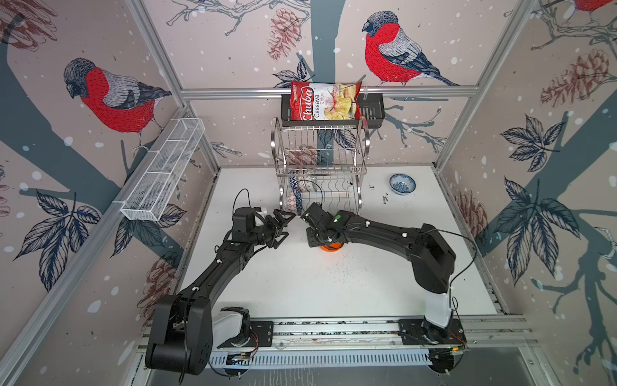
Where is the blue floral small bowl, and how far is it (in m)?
(401, 183), 1.146 m
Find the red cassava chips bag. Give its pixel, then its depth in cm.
(322, 101), 90.3 cm
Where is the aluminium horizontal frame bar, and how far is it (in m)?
(185, 90), 0.959 m
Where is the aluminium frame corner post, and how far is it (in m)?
(151, 34), 0.787 m
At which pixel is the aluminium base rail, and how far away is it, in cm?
(339, 343), 73.1 cm
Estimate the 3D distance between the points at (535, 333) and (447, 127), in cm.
83.8
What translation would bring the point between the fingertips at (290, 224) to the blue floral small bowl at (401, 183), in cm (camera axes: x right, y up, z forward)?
51.0, 14.9, 29.6
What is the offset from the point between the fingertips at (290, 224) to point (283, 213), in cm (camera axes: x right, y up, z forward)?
-1.9, 4.6, -5.2
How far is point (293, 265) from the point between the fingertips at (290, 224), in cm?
17.5
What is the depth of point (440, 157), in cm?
124.1
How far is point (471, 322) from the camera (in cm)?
77.3
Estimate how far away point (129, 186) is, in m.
0.681
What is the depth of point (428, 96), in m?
1.012
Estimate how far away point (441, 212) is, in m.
1.060
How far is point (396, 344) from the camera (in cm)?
72.6
